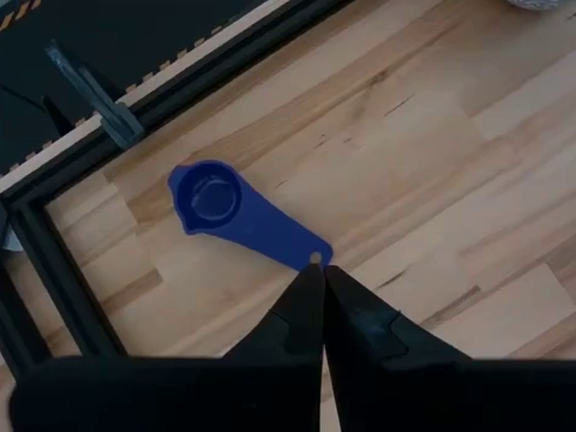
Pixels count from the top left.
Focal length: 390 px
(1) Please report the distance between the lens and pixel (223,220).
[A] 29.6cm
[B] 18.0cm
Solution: [A]
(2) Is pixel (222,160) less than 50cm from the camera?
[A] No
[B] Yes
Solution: [B]
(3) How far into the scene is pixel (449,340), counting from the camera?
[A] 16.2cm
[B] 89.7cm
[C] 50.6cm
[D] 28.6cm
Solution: [D]
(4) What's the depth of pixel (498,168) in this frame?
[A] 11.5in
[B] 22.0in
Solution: [A]
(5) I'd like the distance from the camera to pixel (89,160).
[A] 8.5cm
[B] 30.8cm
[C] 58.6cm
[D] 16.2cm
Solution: [B]
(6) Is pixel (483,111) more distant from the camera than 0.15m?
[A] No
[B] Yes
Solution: [B]
